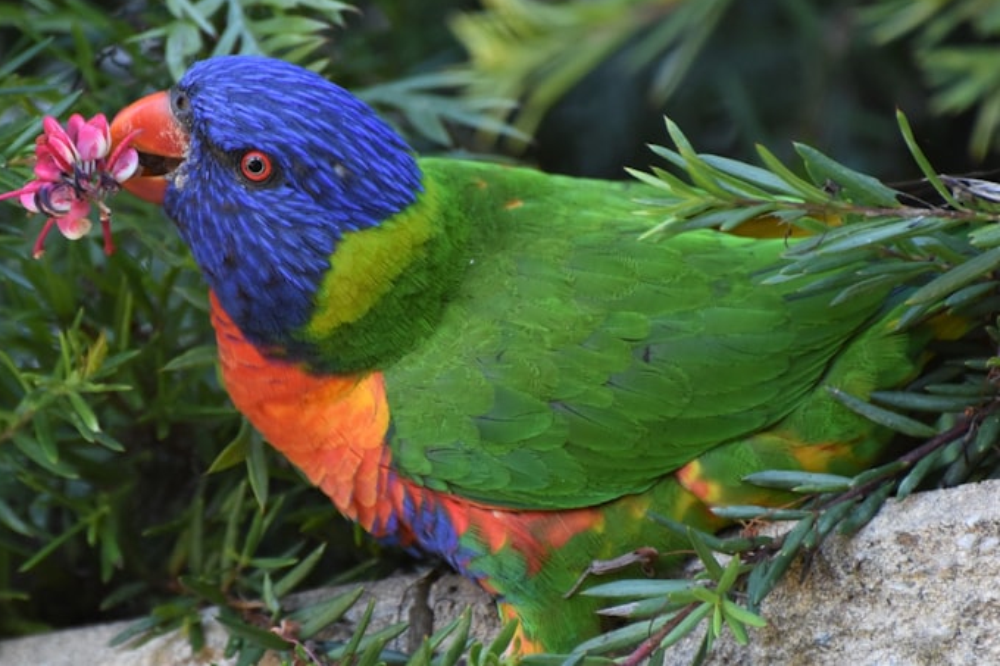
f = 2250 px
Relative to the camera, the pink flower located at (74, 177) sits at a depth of 343 mm.
